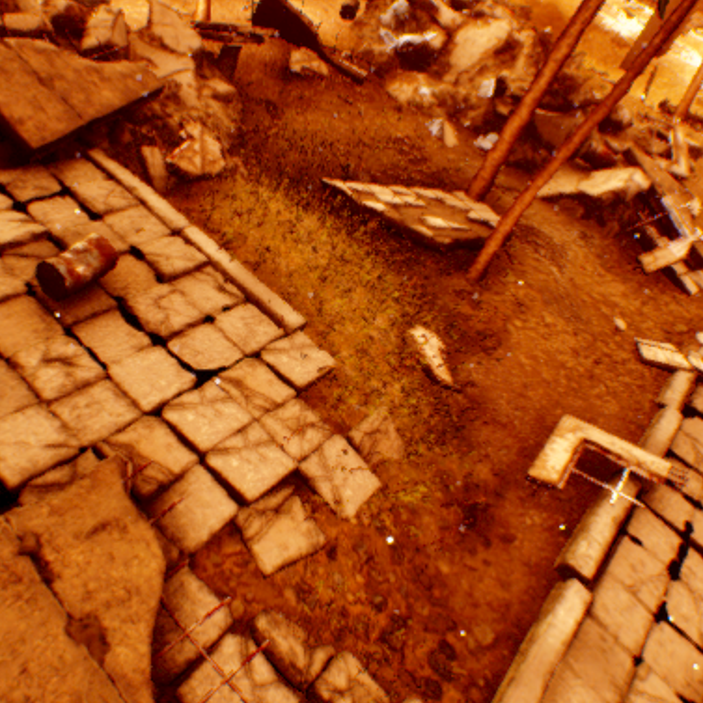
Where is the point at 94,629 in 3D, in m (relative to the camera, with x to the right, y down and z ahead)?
(-2.14, 2.30, 4.78)

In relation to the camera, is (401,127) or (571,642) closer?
(571,642)

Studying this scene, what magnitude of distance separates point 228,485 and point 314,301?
12.4ft

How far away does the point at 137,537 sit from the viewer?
5.39 meters

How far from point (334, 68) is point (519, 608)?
588 inches

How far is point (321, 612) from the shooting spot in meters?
6.44

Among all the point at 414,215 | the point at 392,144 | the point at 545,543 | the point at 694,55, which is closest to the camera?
the point at 545,543

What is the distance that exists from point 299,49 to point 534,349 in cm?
1087

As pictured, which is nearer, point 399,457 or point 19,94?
point 399,457

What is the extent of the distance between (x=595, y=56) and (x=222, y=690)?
39929 millimetres

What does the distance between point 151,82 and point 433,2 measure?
12.4 m

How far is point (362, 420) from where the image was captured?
26.6 ft

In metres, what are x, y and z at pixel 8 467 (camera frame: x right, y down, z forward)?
(-3.56, 1.19, 5.89)

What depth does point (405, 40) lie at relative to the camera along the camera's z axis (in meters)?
18.7

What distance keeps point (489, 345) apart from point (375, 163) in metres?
6.07

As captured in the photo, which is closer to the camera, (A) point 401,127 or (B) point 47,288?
(B) point 47,288

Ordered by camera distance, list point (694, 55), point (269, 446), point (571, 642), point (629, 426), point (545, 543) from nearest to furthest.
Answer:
point (269, 446) < point (571, 642) < point (545, 543) < point (629, 426) < point (694, 55)

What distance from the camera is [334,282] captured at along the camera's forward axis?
395 inches

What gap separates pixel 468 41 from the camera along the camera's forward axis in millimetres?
19288

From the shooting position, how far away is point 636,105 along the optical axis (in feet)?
74.6

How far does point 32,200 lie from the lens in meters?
8.77

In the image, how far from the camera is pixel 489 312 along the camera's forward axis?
11836 mm

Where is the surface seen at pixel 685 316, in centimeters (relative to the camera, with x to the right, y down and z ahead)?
(791, -85, 1499)
